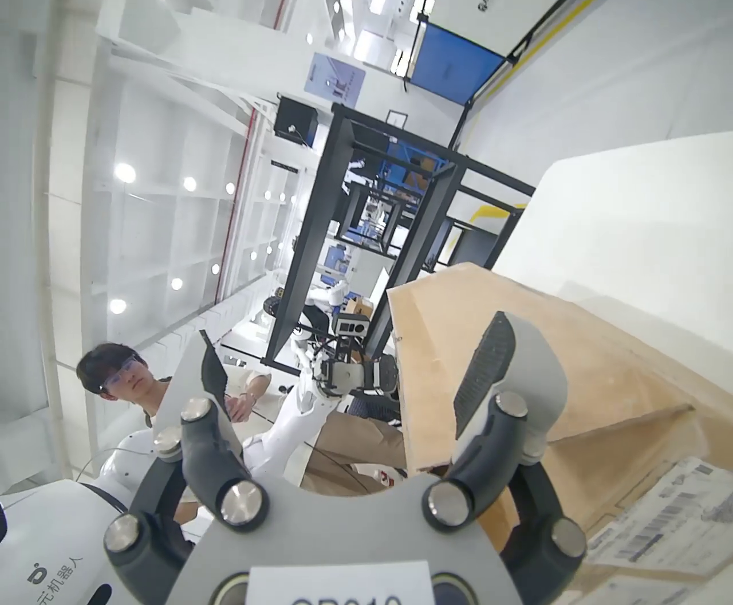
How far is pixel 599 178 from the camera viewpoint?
399mm

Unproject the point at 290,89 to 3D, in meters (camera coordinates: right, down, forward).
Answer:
(-0.814, -2.459, 3.091)

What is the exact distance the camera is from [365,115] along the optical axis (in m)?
0.62

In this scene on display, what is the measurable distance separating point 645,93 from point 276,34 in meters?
3.52

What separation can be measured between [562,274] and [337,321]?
0.37 metres

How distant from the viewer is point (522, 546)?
0.206ft

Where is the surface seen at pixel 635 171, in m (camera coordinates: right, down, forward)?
(0.368, -0.175, 0.339)

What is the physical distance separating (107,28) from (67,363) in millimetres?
3847

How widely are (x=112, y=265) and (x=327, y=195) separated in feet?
13.91

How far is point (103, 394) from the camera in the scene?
93.5cm

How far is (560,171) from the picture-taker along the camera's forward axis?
505mm

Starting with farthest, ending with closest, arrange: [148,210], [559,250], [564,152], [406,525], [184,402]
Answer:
[148,210] → [564,152] → [559,250] → [184,402] → [406,525]

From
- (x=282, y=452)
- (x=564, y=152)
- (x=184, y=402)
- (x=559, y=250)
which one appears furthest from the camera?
(x=564, y=152)

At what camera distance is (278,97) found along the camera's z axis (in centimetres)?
316.2

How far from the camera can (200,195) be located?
456.1 cm

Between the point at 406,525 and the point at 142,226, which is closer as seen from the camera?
the point at 406,525

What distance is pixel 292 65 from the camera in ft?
9.81

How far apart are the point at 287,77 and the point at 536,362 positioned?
13.239ft

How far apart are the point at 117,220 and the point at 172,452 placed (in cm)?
471.1

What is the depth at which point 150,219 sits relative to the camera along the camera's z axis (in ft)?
12.86

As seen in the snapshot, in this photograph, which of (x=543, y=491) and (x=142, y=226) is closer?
(x=543, y=491)

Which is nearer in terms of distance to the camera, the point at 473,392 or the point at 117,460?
the point at 473,392

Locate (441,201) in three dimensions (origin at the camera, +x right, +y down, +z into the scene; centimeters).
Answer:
(21.1, -25.6, 71.0)
